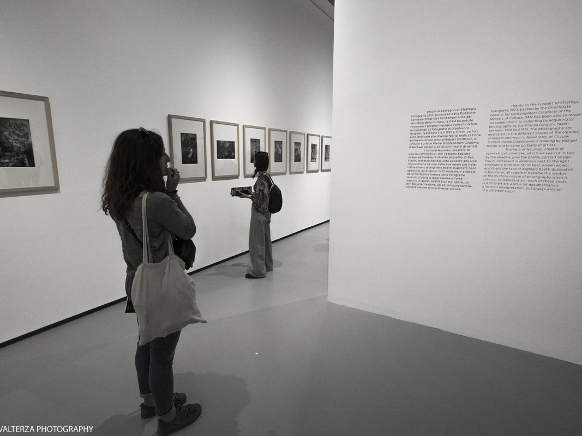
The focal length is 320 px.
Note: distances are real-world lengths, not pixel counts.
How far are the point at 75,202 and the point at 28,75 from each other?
123cm

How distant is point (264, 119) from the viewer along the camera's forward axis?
606cm

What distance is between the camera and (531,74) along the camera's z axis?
2.68 meters

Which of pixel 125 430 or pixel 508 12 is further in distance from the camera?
pixel 508 12

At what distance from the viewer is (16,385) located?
2.46 metres

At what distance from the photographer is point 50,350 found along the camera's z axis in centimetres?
289

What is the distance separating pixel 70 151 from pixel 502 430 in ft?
14.2

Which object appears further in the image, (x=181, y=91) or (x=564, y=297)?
(x=181, y=91)

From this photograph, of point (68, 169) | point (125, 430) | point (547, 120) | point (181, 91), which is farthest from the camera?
point (181, 91)

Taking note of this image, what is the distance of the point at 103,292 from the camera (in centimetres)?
373

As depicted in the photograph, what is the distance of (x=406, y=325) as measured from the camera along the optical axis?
348cm

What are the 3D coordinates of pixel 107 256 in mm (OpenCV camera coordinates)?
(-2156, 451, 3741)

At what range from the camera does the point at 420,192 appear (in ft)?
10.7

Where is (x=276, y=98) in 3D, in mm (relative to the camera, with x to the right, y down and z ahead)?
(-283, -2337, 6311)

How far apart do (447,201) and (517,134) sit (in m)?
0.78

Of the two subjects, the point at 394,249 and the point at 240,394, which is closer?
the point at 240,394

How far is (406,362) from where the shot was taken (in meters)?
2.83

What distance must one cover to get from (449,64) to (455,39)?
8.1 inches

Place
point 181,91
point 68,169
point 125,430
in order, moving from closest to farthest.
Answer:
point 125,430 < point 68,169 < point 181,91

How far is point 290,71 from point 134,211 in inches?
230

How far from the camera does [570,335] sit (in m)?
2.86

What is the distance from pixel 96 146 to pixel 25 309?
178cm

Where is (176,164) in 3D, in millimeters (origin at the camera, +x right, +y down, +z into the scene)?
(-1580, -741, 4404)
